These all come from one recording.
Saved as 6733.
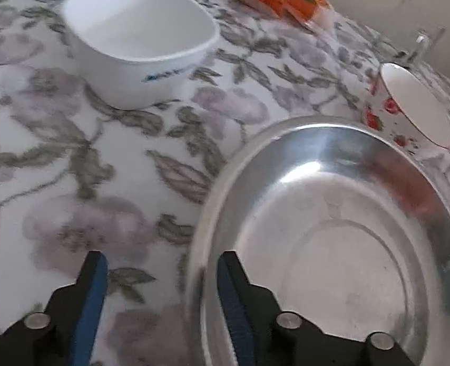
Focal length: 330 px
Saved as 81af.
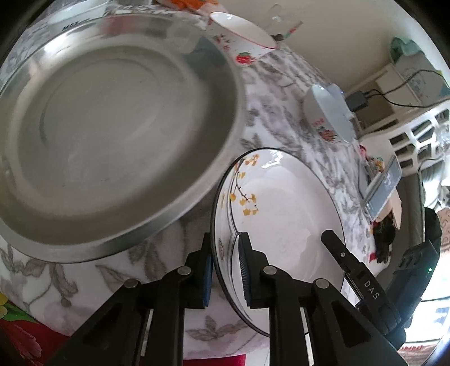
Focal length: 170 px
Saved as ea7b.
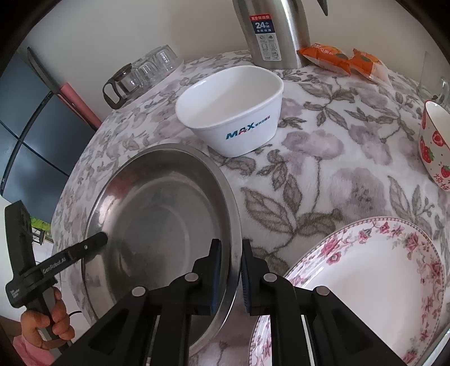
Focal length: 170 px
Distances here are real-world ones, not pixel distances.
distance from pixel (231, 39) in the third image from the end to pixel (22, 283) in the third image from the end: 0.30 metres
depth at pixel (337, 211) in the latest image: 0.13 metres
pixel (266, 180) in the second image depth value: 0.17 metres
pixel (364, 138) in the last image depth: 0.14 metres
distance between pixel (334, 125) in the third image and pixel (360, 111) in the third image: 0.06 metres
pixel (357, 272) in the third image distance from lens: 0.10 metres
